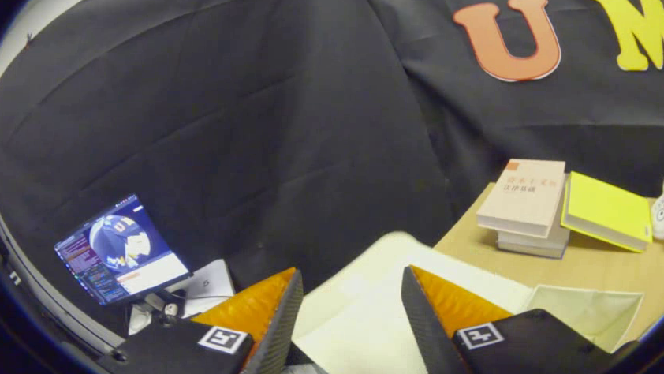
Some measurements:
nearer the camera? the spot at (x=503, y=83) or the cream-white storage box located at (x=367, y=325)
The cream-white storage box located at (x=367, y=325)
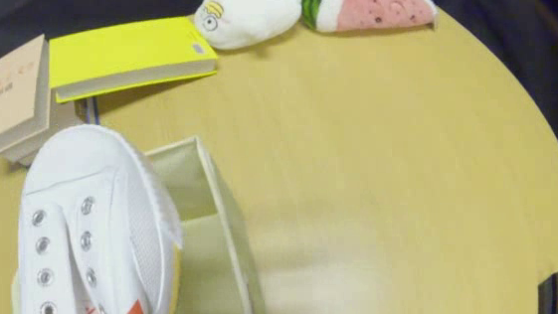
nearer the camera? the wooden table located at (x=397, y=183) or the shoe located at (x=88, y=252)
The shoe
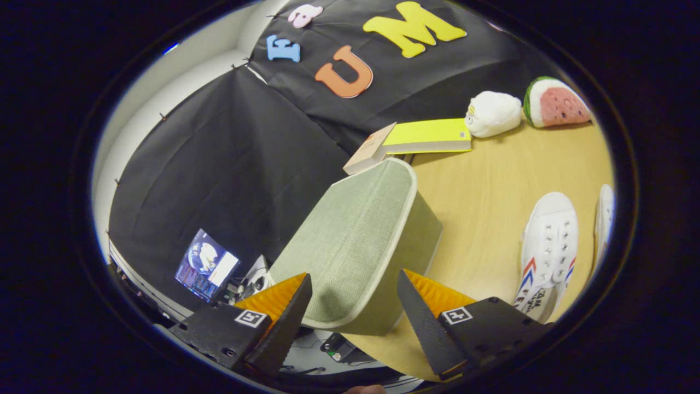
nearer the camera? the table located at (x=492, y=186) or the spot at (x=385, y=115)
The table located at (x=492, y=186)
